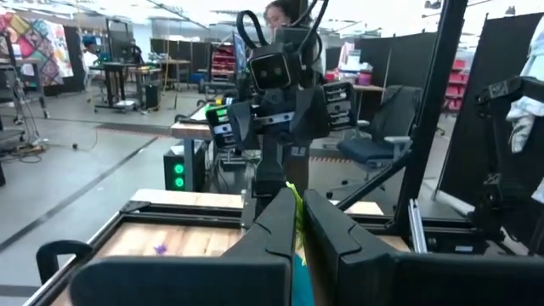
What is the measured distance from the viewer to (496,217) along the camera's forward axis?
726 millimetres

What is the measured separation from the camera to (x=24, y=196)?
2.51 metres

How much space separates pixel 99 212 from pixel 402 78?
369.1 cm

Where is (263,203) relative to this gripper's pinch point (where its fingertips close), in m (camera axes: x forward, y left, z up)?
(0.595, 0.037, -0.104)

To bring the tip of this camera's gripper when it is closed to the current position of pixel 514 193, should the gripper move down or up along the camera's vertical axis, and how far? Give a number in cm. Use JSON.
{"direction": "down", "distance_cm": 7.9}

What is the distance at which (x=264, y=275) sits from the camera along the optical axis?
0.04 meters

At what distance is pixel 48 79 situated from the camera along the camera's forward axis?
4.84m

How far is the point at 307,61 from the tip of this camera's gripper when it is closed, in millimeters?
310

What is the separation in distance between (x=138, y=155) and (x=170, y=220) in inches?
131.09

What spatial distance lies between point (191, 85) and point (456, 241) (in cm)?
560.4

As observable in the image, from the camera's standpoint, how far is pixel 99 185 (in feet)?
9.19

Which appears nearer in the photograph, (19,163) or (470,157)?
(470,157)

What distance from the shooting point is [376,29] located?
15.507ft

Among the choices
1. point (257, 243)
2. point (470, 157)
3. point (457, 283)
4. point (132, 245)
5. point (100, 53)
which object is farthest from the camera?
point (100, 53)

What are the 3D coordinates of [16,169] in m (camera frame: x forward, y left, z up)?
(3.019, 2.851, -0.160)

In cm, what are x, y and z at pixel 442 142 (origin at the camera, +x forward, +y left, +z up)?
(374.5, -231.2, 17.6)

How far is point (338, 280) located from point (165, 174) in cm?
243.9

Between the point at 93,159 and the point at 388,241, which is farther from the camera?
the point at 93,159

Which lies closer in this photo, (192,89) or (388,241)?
(388,241)

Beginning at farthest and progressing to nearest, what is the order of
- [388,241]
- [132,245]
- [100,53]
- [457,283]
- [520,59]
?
1. [100,53]
2. [520,59]
3. [388,241]
4. [132,245]
5. [457,283]

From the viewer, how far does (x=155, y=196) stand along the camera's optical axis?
0.82 m

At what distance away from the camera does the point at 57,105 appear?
18.147 feet

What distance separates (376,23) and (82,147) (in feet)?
16.36

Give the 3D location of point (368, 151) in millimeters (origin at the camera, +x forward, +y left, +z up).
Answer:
(2456, -846, 31)

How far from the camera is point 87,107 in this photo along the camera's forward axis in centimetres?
568.7

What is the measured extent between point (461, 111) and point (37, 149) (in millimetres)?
4937

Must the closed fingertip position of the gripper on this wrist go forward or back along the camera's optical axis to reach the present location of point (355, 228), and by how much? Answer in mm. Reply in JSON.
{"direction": "back", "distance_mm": 38}
